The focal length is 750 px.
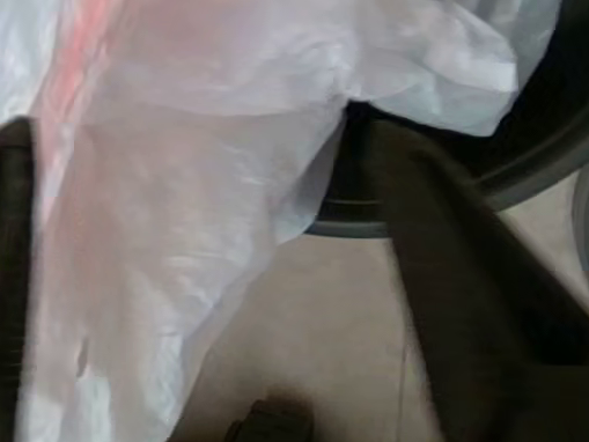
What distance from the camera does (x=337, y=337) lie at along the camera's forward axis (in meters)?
0.669

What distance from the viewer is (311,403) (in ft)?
2.322

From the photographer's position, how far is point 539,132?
30.6 centimetres

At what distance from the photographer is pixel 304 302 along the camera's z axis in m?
0.662

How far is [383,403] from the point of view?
0.689 meters

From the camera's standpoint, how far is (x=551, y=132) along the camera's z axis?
300mm

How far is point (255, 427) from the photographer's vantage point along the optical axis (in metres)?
0.647

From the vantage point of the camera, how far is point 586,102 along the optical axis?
29.5 centimetres

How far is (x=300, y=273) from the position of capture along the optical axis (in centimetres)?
65.0

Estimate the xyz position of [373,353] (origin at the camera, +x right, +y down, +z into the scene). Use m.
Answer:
(0.063, 0.112, 0.668)
